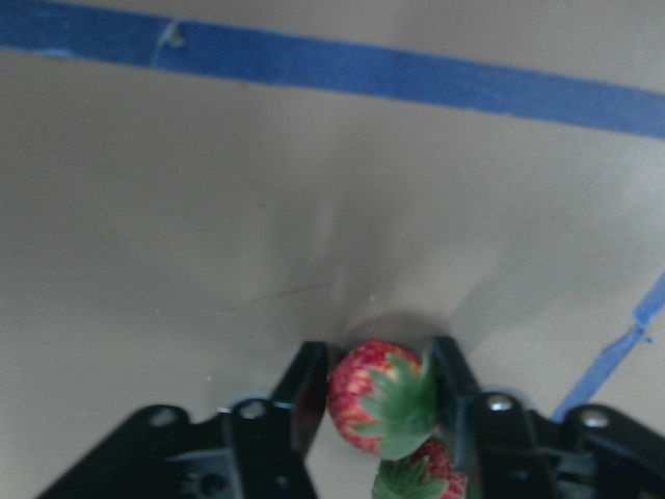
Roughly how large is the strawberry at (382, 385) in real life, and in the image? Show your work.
Physical size ≈ 3.2 cm
Edges: (382, 341), (382, 456)
Size in the image = 456 − 341 = 115 px
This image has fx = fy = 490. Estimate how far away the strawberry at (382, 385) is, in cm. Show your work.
Depth = focal length × physical size ÷ size in the image = 490 × 3.2 ÷ 115 = 13.6 cm
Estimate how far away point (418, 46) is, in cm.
9.2
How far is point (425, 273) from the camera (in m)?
0.130
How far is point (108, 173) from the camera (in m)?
0.104
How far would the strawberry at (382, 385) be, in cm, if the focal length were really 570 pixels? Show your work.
Depth = focal length × physical size ÷ size in the image = 570 × 3.2 ÷ 115 = 15.9 cm
